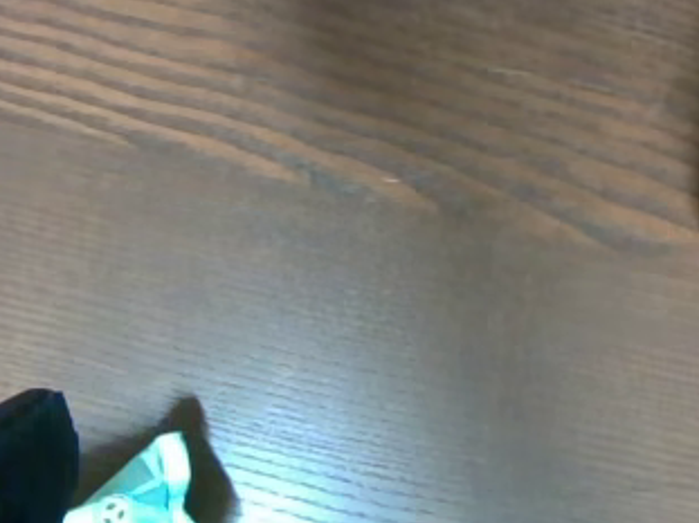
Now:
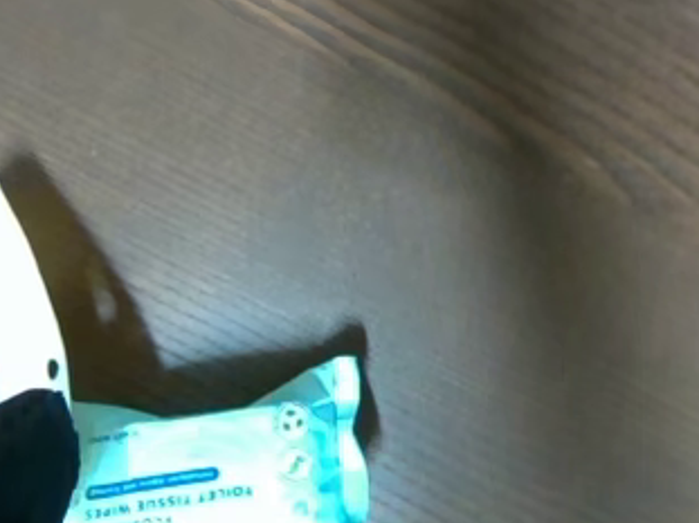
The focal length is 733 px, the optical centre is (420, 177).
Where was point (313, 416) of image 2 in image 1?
[138, 504]
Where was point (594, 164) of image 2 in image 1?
[394, 181]
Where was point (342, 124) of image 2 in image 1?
[131, 202]
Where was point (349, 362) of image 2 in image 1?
[174, 439]
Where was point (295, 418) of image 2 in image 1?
[116, 511]
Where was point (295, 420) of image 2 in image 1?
[116, 513]
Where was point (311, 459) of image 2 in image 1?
out of view
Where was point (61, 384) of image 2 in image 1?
out of view
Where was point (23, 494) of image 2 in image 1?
on the gripper
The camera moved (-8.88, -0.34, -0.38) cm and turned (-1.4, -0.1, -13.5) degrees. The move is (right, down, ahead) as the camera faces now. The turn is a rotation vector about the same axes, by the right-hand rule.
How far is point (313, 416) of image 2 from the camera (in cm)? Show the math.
Match in image 1: (138, 504)
Lens distortion: small
Without the rotation = (138, 504) rotated by (1.4, 0.1, 13.5) degrees = (76, 409)
Disparity in x = 76 - 313 = -237 px
Pixels from centre = 76 - 420 = -344 px
Depth = (focal length · move right - pixels from centre · move ahead) / disparity = (733 · (-8.88) - (-344) · (-0.38)) / (-237) = (-6509.04 - 130.72) / (-237) = -6639.76 / (-237) = 28.0 cm
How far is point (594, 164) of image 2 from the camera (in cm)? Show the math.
Match in image 1: (394, 181)
Lens distortion: small
Without the rotation = (394, 181) rotated by (1.4, 0.1, 13.5) degrees = (397, 157)
Disparity in x = 397 - 594 = -197 px
Pixels from centre = 397 - 420 = -23 px
Depth = (focal length · move right - pixels from centre · move ahead) / disparity = (733 · (-8.88) - (-23) · (-0.38)) / (-197) = (-6509.04 - 8.74) / (-197) = -6517.78 / (-197) = 33.1 cm
